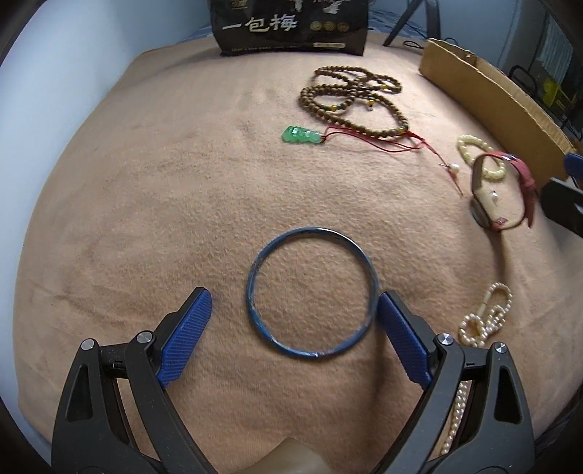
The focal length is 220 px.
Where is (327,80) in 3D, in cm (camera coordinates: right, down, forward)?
(3.9, -16.5, 20.6)

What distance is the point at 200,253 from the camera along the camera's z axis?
123 millimetres

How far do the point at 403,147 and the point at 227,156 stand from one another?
0.137m

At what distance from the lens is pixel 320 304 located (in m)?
0.109

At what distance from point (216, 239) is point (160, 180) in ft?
0.247

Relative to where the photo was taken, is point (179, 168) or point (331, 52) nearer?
point (179, 168)

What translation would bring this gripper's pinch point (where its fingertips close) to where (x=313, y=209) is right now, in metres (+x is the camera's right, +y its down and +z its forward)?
(0.013, -0.047, 0.002)

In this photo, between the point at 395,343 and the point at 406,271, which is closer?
the point at 395,343

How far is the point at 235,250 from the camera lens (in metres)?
0.123

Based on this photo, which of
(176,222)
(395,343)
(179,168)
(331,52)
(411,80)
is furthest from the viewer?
(331,52)

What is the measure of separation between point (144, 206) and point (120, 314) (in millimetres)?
79

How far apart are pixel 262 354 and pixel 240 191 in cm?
9.8

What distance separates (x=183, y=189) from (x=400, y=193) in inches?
5.85

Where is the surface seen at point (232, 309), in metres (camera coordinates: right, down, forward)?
(-0.031, 0.041, 0.109)

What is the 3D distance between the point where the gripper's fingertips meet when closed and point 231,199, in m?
0.067

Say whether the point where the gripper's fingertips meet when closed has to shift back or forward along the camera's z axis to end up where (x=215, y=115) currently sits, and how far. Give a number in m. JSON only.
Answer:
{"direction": "forward", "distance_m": 0.051}

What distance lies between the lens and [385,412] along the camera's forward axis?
80mm

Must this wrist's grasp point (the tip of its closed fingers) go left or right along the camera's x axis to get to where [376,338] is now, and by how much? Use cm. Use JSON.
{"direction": "right", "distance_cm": 4.3}

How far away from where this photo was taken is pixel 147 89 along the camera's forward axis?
0.778 feet

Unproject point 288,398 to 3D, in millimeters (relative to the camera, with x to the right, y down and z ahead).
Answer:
(-2, 83, 88)

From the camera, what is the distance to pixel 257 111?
17.9 centimetres

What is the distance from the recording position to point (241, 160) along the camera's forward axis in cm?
15.2

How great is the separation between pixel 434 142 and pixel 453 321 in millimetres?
147

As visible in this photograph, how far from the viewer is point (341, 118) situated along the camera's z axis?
0.538ft

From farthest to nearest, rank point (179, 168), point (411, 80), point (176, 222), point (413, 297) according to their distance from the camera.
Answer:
point (411, 80) → point (179, 168) → point (176, 222) → point (413, 297)

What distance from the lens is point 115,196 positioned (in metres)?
0.145

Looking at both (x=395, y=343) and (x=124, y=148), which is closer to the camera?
(x=395, y=343)
